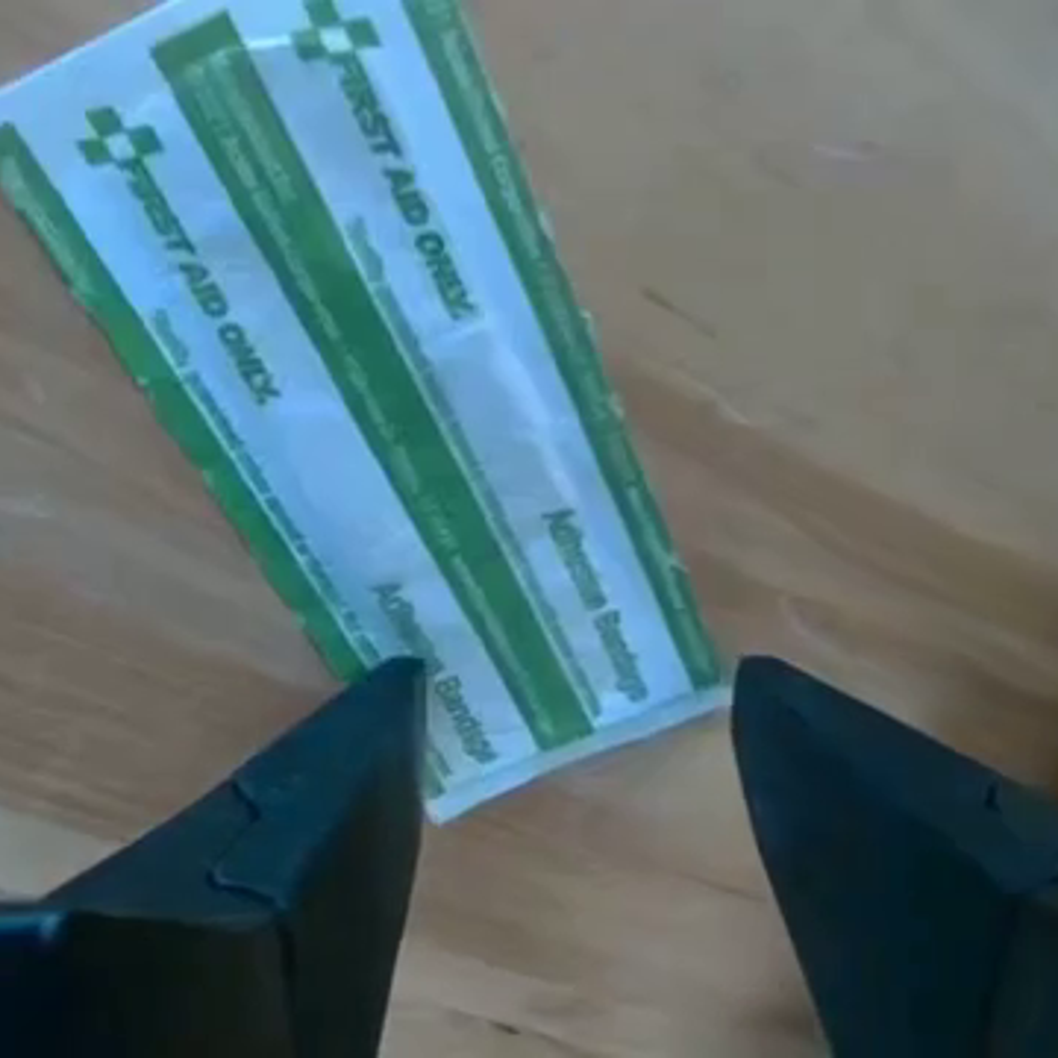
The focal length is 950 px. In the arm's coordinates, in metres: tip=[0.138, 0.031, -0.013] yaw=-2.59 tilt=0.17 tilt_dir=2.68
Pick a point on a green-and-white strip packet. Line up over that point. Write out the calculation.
Green-and-white strip packet: at (398, 383)
Going straight down, the gripper lands at: (591, 673)
Offset right in the picture ≈ -0.021 m
Offset up in the picture ≈ 0.037 m
Picture right, in the arm's axes = (cos(yaw), sin(yaw)) = (cos(-2.59), sin(-2.59)) = (-0.852, -0.524)
Picture up, in the arm's axes = (-sin(yaw), cos(yaw)) = (0.524, -0.852)
Move = offset right · picture right + offset up · picture up = -0.021 · (-0.852, -0.524) + 0.037 · (0.524, -0.852) = (0.037, -0.021) m
Target = tip + move = (0.138, 0.031) + (0.037, -0.021) = (0.175, 0.010) m
Distance to move = √(0.037² + (-0.021)²) = 0.043 m
Lined up already (within 0.02 m)? 0.043 ≥ 0.02, so no
